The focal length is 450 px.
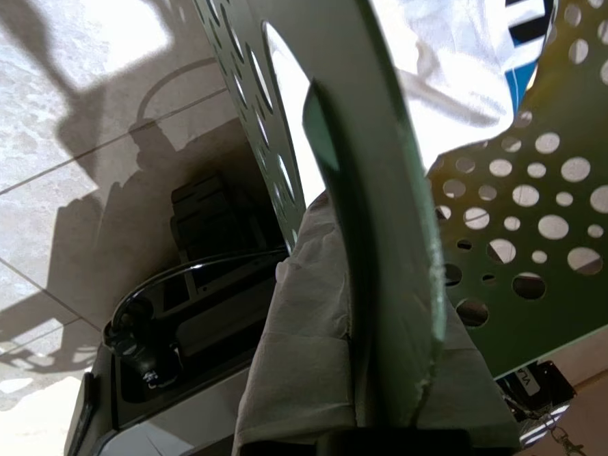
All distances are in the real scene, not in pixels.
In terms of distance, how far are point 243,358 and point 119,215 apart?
0.28 metres

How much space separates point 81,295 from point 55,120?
22.4 cm

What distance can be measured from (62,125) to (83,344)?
1.021ft

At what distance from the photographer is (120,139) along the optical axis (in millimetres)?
453

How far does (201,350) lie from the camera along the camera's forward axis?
31.2 cm

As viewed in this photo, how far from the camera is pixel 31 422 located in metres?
0.64

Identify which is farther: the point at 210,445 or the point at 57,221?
the point at 57,221

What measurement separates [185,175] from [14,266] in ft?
0.69

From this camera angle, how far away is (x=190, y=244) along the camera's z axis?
40.9cm

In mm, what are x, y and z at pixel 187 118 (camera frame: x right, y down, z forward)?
(-123, -116, 469)

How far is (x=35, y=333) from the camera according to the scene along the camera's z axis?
545 mm

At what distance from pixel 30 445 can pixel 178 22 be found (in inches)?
25.99

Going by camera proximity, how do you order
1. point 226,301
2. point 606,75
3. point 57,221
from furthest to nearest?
point 57,221, point 226,301, point 606,75

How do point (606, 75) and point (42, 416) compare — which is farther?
point (42, 416)

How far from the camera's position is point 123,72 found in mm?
415

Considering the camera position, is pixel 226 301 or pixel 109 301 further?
pixel 109 301

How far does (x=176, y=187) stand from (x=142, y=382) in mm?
250

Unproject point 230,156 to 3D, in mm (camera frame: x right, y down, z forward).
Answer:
(-84, -83, 514)

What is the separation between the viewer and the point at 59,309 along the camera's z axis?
21.17 inches

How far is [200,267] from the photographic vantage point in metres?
0.37

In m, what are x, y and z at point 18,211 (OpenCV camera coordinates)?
(-0.290, -0.017, 0.449)

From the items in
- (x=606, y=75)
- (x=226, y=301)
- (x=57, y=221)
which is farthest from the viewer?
(x=57, y=221)

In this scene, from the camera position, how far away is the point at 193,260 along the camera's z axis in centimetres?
38.8
